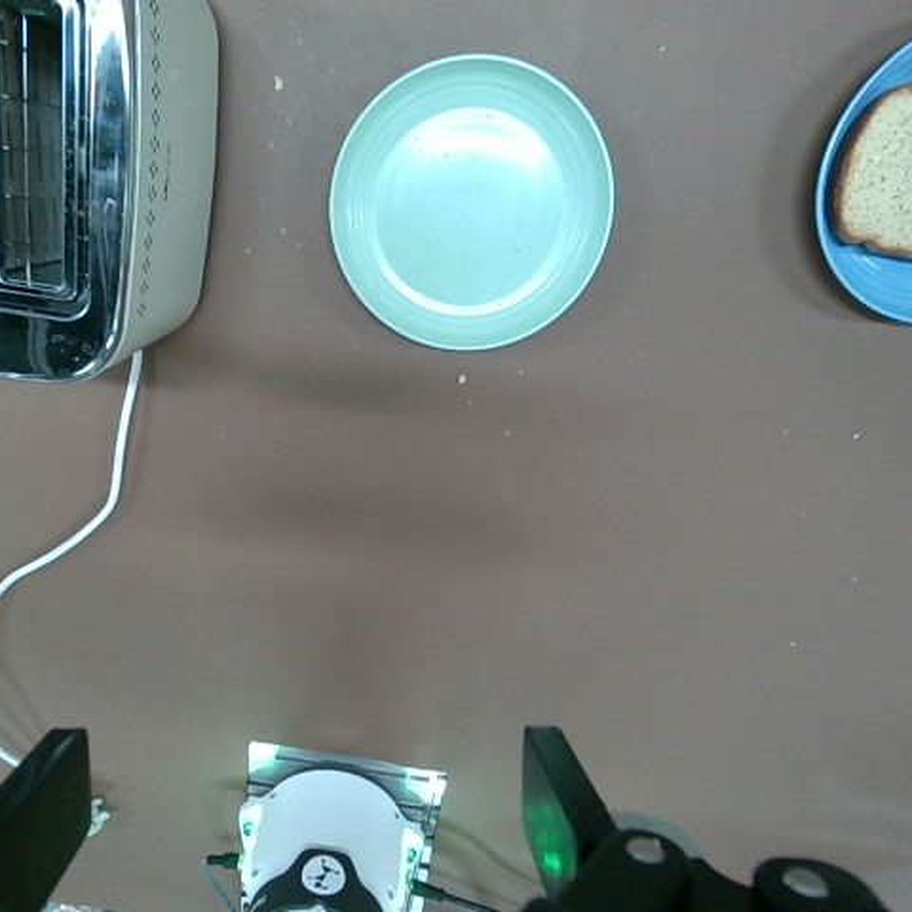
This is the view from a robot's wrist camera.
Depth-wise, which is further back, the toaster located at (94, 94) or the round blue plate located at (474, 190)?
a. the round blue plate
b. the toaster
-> a
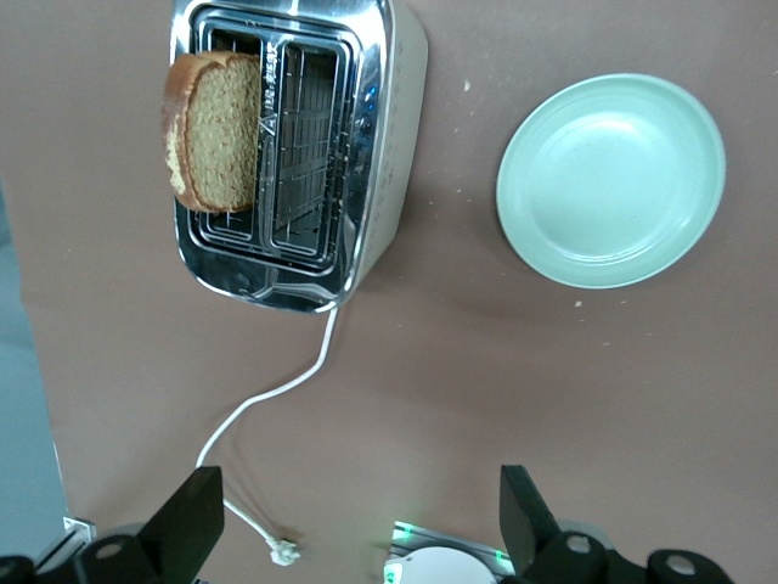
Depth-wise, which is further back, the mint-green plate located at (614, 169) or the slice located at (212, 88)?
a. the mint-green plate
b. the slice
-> a
